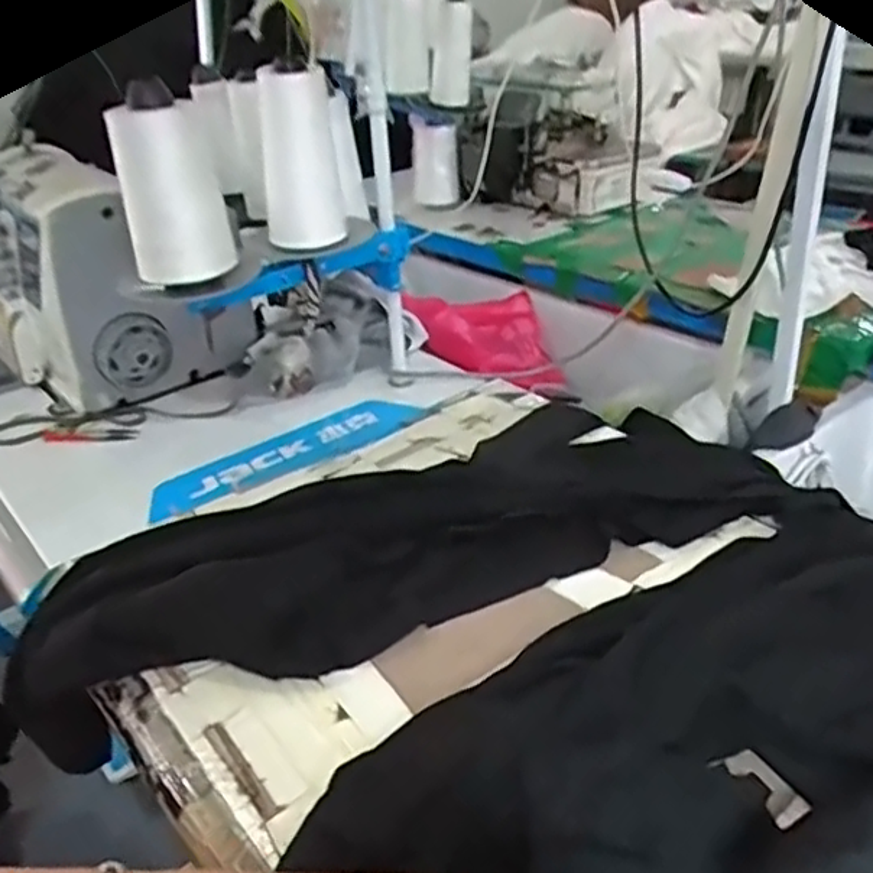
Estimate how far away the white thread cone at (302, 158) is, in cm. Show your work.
Opposite edges: (295, 70), (309, 251)
Actual span: about 17.3 cm
Span in pixels = sqrt((309 - 295)^2 + (251 - 70)^2) = 182 px
Focal length: about 830 px
Depth = focal length * actual span / span in pixels = 830 * 17.3 / 182 = 78.9 cm
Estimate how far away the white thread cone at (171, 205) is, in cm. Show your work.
Opposite edges: (155, 109), (192, 284)
Actual span: about 15.6 cm
Span in pixels = sqrt((192 - 155)^2 + (284 - 109)^2) = 179 px
Depth = focal length * actual span / span in pixels = 830 * 15.6 / 179 = 72.3 cm
